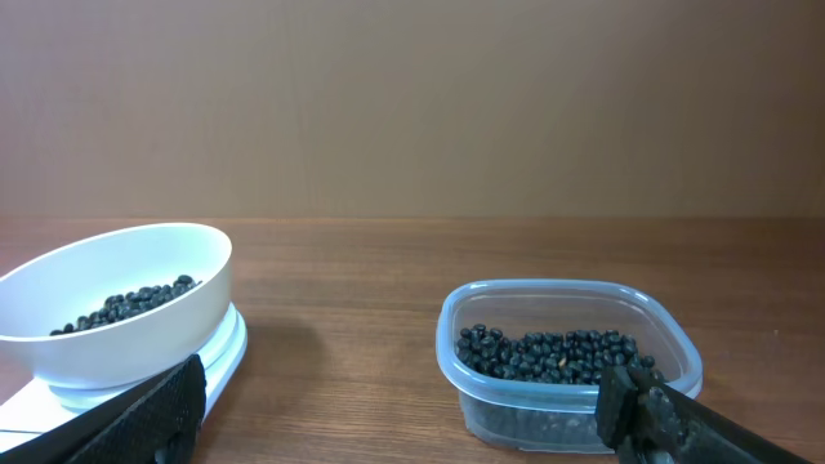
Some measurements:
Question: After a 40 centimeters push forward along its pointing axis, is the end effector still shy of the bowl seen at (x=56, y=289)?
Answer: No.

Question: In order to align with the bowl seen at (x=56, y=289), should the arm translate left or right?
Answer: Left, I think.

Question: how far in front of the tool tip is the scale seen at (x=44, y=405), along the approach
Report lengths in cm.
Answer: 14.8 centimeters in the pointing direction.

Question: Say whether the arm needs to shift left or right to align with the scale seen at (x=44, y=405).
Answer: I'd say left.

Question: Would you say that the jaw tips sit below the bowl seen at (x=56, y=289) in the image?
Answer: Yes.

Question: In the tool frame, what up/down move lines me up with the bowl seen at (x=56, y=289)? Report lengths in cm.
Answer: The up/down move of the end effector in its own frame that lines it up with the bowl seen at (x=56, y=289) is 11.6 centimeters down.

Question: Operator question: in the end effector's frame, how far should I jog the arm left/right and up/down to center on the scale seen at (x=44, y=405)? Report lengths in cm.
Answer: It's 26.6 centimeters to the left and 16.9 centimeters down in the gripper's frame.

